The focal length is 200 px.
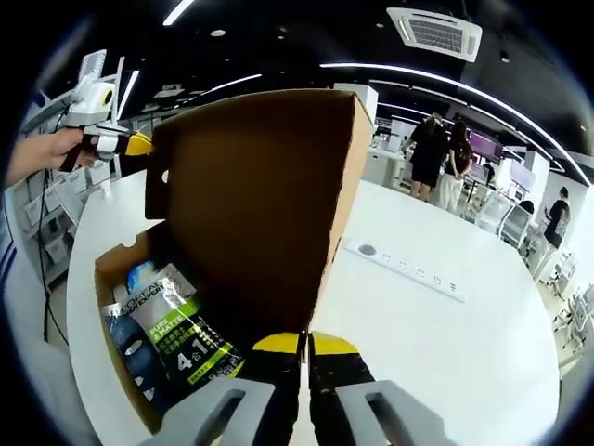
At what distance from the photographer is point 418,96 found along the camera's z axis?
370.6 centimetres

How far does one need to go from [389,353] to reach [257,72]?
5843mm

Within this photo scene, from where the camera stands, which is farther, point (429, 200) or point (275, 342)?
point (429, 200)

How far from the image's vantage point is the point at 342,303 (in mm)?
283

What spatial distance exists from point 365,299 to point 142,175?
140.4 cm

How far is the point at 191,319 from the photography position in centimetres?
15.5

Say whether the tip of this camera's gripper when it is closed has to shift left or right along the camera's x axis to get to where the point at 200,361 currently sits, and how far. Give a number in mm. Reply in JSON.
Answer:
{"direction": "left", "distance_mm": 99}

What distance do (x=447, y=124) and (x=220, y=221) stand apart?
22.019 feet

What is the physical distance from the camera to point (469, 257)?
0.418 m

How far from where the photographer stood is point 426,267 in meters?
0.372

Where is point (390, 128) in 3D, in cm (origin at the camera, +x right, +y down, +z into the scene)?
(287.8, -367.2, 533.4)

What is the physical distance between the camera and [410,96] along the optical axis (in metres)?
3.916

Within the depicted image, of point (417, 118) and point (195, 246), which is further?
point (417, 118)

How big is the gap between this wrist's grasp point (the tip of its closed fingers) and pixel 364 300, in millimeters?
187

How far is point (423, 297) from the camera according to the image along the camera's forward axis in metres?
0.295

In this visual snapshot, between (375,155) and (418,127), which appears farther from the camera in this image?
(375,155)

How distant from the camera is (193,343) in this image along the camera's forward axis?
136mm

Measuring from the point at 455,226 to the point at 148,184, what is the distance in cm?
90.7

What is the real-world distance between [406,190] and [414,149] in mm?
677

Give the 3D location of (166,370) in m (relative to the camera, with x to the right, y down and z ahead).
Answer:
(-0.116, 0.111, 0.107)

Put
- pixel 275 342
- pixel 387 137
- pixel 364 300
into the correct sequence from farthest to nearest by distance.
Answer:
pixel 387 137 → pixel 364 300 → pixel 275 342

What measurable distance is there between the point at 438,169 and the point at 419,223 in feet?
7.247

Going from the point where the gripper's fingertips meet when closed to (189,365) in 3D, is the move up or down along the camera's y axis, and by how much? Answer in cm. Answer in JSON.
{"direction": "down", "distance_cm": 5.1}

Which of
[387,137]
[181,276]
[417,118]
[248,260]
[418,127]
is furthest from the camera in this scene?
[417,118]

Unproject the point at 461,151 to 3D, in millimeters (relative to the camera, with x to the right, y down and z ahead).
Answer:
(2026, -1117, 1721)

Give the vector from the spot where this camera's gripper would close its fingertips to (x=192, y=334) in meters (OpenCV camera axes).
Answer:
(-0.112, 0.032, 0.014)

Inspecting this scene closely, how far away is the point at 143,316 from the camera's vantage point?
5.43 inches
